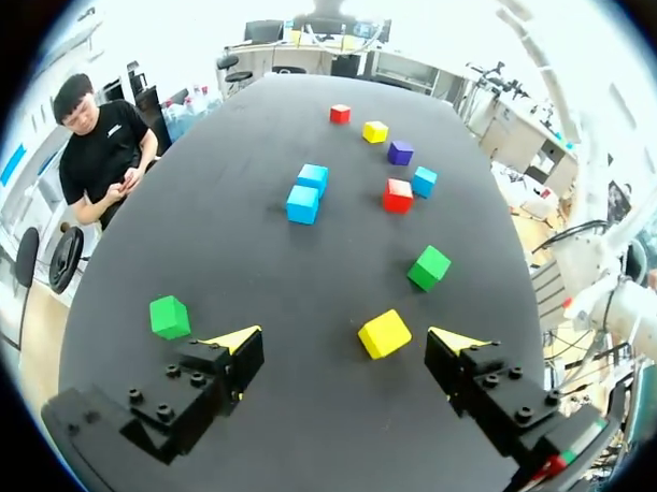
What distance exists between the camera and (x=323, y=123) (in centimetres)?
41.1

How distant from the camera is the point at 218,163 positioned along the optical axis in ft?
1.06

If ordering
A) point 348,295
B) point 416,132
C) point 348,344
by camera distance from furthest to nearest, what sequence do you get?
point 416,132, point 348,295, point 348,344

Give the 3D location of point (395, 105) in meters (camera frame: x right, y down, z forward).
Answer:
(0.176, -0.386, 0.514)

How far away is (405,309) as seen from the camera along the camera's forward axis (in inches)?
8.29

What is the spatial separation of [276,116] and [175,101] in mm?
2119

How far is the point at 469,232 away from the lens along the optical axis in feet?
0.90

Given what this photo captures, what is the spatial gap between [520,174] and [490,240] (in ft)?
6.72

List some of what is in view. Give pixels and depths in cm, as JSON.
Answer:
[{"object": "yellow cube", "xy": [384, 332], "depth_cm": 16.9}]

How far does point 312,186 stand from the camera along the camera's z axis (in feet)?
0.89

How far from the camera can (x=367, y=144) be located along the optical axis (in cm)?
37.4

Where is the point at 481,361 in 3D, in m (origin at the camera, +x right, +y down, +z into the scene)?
(0.051, 0.040, 0.057)

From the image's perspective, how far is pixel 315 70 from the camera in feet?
7.64

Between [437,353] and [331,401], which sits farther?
[331,401]

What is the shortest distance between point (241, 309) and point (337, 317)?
9.3 cm

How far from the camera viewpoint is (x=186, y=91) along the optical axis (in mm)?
1632

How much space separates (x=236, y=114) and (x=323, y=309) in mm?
483

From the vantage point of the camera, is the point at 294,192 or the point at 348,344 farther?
the point at 294,192
